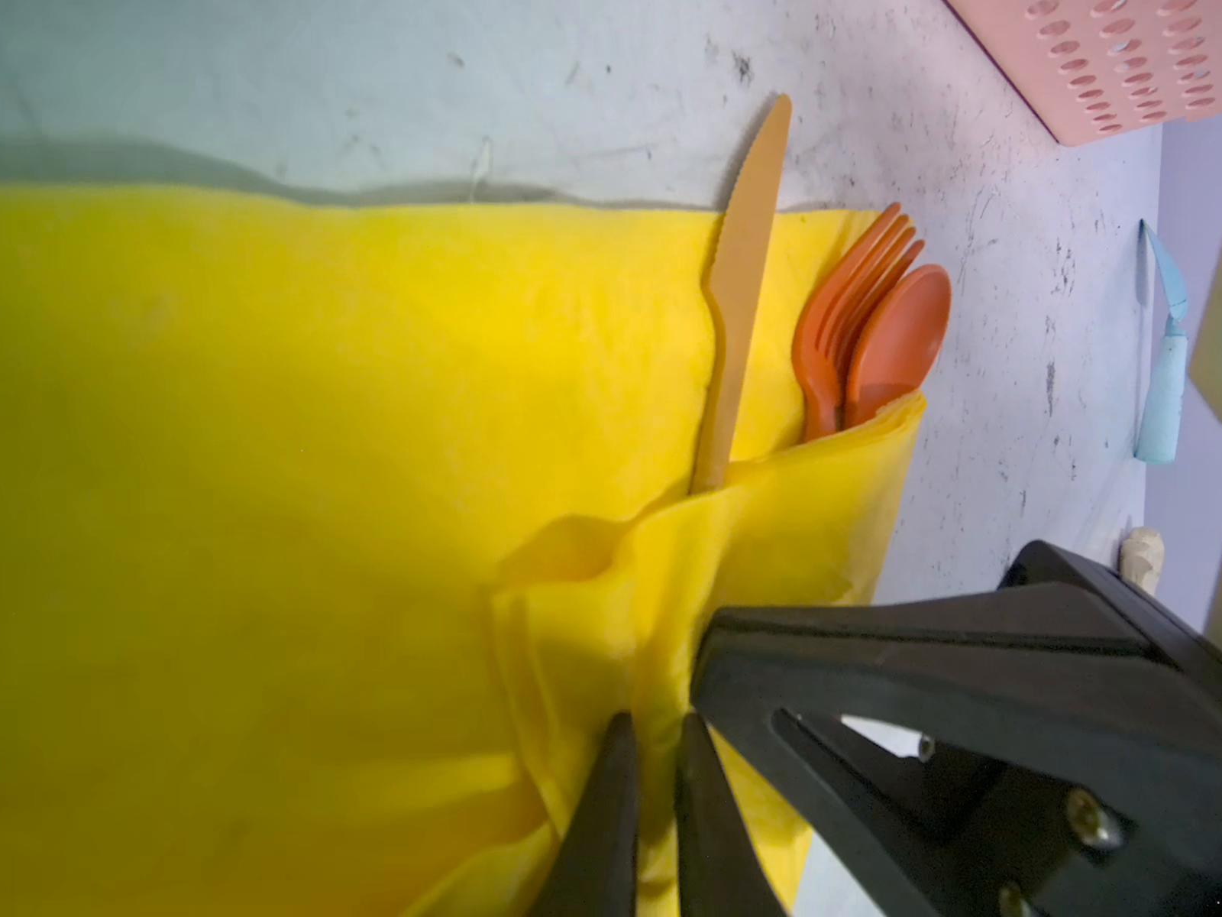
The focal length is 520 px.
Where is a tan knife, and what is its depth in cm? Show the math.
Location: (741, 277)
Edges: (695, 494), (763, 118)
Apparent size = sqrt((763 - 695)^2 + (494 - 118)^2) = 382 px
Actual size ≈ 8.1 cm
Distance = focal length * actual size / apparent size = 520 * 8.1 / 382 = 11.0 cm
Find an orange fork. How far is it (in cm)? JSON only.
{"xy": [840, 318], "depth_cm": 13.4}
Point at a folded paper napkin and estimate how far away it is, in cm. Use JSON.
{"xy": [262, 476], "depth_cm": 6.2}
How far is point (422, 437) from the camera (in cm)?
7.3
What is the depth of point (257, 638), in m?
0.063
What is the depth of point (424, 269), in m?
0.071
